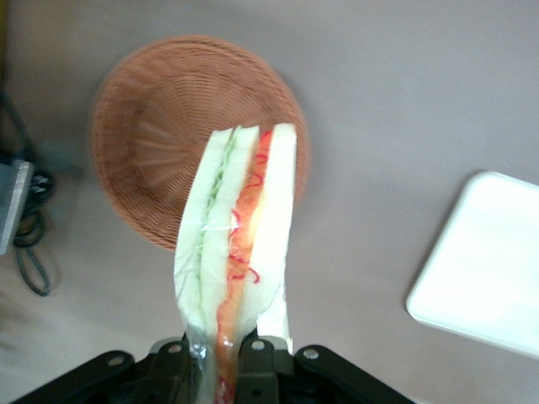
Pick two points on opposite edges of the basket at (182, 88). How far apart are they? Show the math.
Real span ≈ 28.6 cm
Edges: (97, 172), (292, 94)
Span in the image = sqrt((292 - 97)^2 + (172 - 94)^2) = 210 px
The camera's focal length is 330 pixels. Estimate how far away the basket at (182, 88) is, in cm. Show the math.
Distance = focal length * real span / span in the image = 330 * 28.6 / 210 = 44.9 cm
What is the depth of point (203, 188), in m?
0.15
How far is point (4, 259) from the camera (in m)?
0.57
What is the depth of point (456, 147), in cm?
46.8
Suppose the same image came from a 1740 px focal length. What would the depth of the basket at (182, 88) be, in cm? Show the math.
Distance = focal length * real span / span in the image = 1740 * 28.6 / 210 = 237.0 cm
